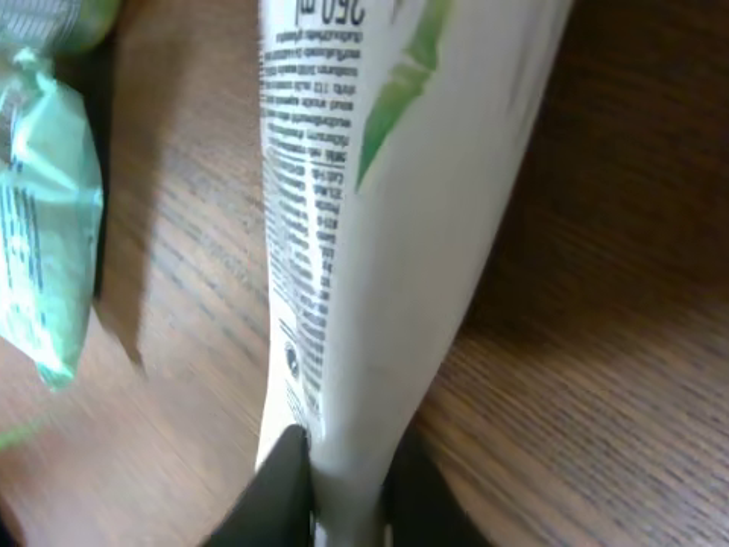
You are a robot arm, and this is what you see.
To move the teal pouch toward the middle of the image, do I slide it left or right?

right

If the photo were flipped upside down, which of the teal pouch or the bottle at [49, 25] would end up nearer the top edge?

the teal pouch

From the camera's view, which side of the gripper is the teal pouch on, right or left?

left

